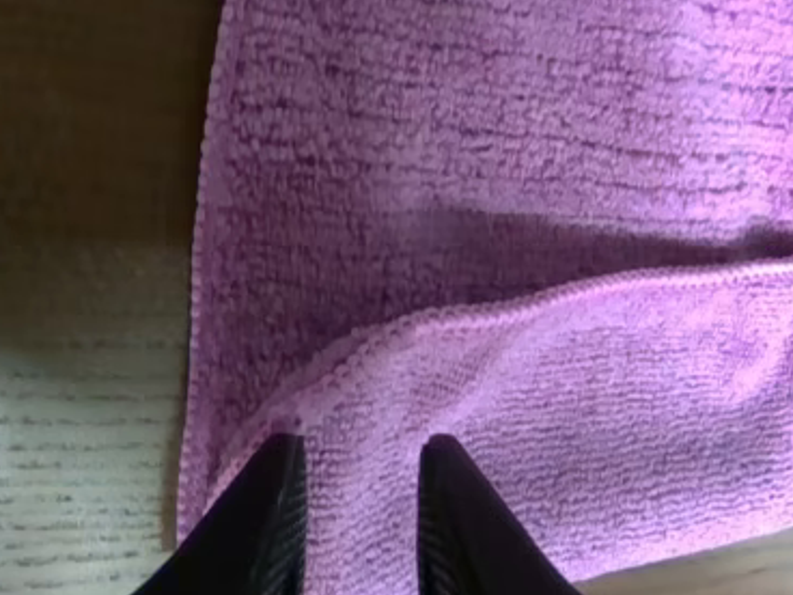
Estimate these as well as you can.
lateral offset of the cloth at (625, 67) from the gripper fingers? Give it in centimeters. Digits only. Count right as positive.
5.5
Given the gripper's current pointing direction, how far ahead of the fingertips is the cloth? Give it in centimeters. Digits only.
6.9
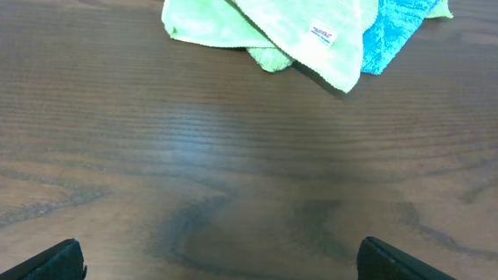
lateral offset of the blue cloth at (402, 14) from the gripper fingers? Give it in centimeters. Digits only. Count right as positive.
17.4
Given the gripper's current pointing direction, how far ahead of the fingertips is the blue cloth? Give it in centimeters. Digits only.
22.5
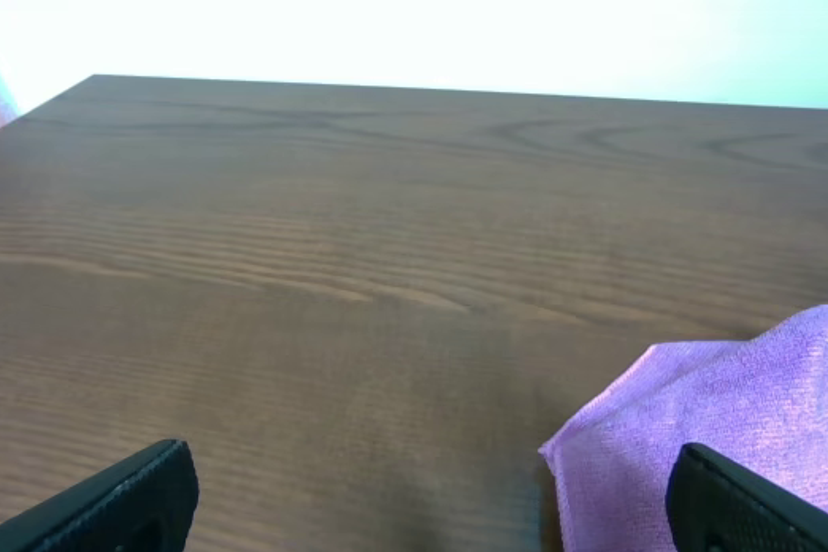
lateral offset of the cloth at (801, 398) from the gripper fingers? Give it in centimeters. Digits only. Use signs: + is right.
14.0
Given the gripper's current pointing direction, how far ahead of the fingertips is the cloth at (801, 398)? Give it in centimeters. Digits only.
8.2
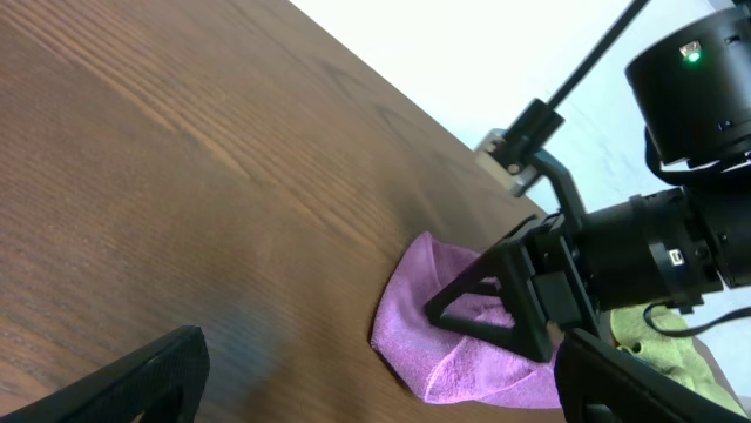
lateral offset of the small white label at (676, 257) from the gripper fingers? Give it in centimeters. Digits only. Count right as positive.
14.3
Given the gripper's current pointing direction, how far ahead of the fingertips is the cloth at (452, 368)? Give it in centimeters. Digits only.
11.4
